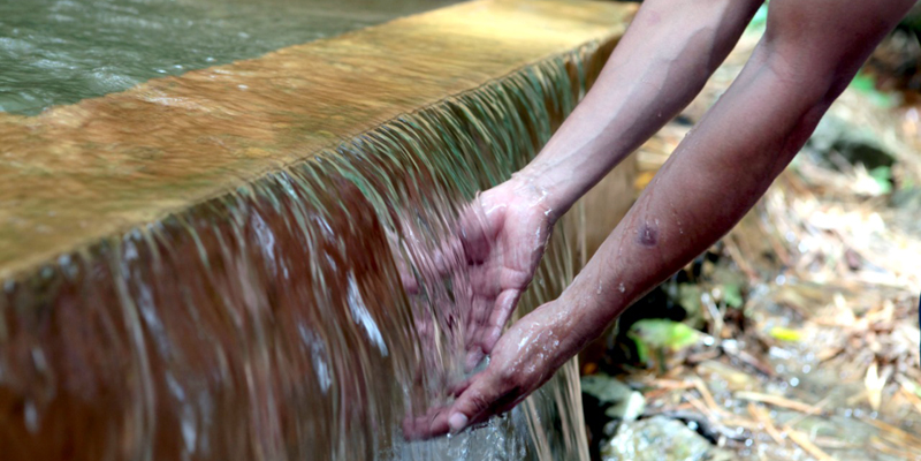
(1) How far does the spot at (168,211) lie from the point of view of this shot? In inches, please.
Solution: I'd say 34.3 inches.
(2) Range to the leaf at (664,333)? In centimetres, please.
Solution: About 160.6 centimetres from the camera.
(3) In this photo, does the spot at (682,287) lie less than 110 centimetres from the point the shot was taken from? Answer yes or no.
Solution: no
